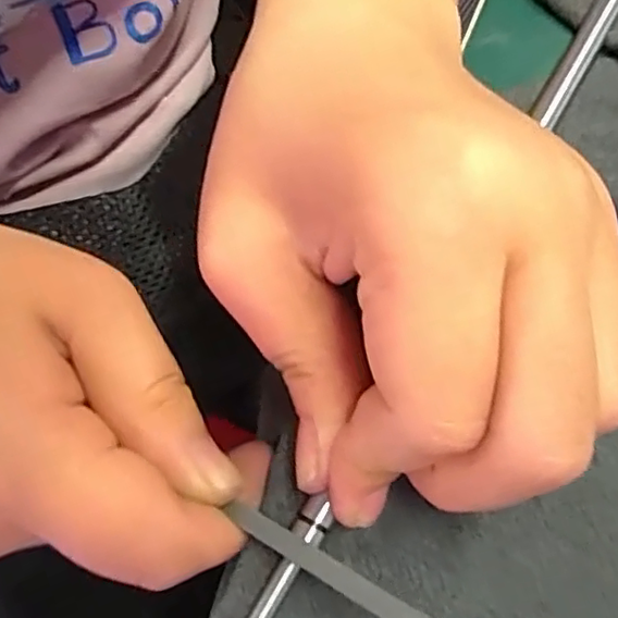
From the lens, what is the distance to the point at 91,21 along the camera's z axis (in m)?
0.257

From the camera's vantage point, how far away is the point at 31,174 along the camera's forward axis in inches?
10.56

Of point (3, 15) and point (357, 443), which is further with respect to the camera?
point (3, 15)

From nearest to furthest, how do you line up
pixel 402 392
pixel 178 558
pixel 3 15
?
1. pixel 402 392
2. pixel 178 558
3. pixel 3 15

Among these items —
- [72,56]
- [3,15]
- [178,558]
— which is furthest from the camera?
[72,56]

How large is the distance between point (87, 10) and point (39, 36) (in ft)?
0.064

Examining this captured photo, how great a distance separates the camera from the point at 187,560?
0.420 ft

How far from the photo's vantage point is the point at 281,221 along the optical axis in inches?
5.14

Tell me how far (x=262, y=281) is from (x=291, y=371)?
0.019 metres

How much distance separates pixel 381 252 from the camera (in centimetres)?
10.5

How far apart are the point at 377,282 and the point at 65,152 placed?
203 mm

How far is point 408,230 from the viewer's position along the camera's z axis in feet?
0.333

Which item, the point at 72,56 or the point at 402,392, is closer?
the point at 402,392

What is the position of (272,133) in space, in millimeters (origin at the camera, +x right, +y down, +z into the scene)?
(-7, -32, 129)

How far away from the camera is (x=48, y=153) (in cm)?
26.8

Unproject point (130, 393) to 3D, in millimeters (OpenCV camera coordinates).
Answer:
(-37, 18, 139)

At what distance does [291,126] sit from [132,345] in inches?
2.23

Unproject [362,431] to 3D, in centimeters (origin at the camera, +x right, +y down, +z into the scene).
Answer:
(1.0, 2.2, 11.8)

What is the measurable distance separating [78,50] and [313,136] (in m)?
0.170

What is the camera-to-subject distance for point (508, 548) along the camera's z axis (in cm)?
13.7

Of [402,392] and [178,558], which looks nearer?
[402,392]

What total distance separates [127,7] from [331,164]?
0.178 m

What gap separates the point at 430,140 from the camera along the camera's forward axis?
10.4cm
